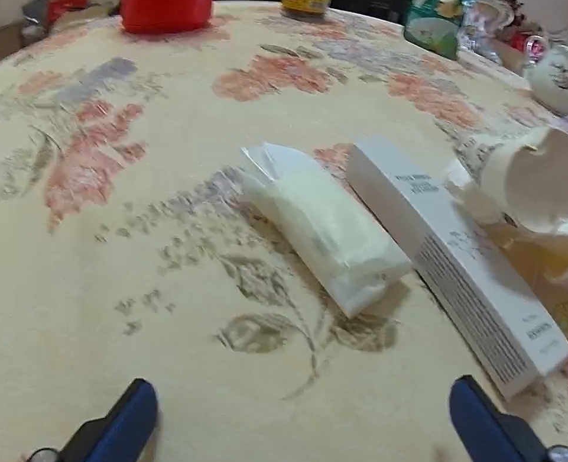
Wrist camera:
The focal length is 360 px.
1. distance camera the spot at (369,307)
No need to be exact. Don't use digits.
fifteen centimetres
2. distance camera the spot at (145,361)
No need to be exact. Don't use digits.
twelve centimetres
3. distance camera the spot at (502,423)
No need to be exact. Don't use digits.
seven centimetres
